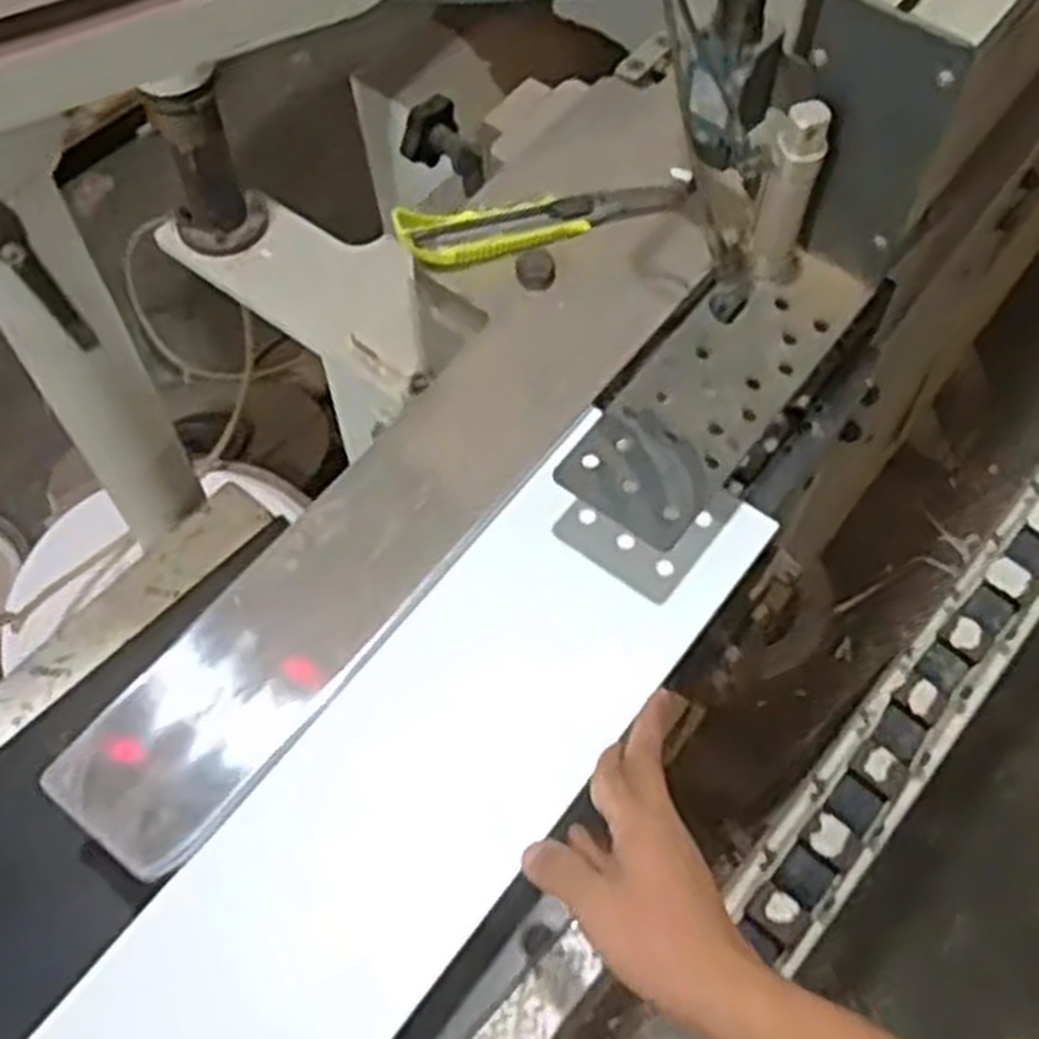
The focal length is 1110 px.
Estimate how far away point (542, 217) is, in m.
0.748
